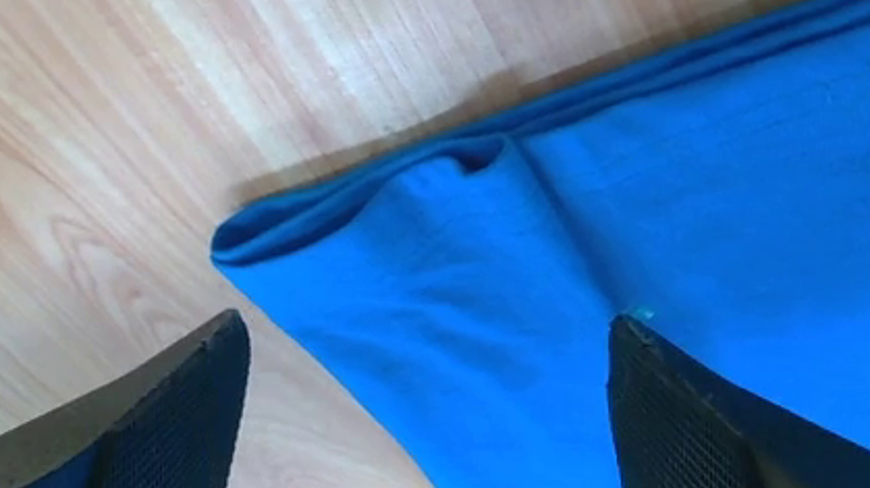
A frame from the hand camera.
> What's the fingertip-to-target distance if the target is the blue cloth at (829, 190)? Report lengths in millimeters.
100
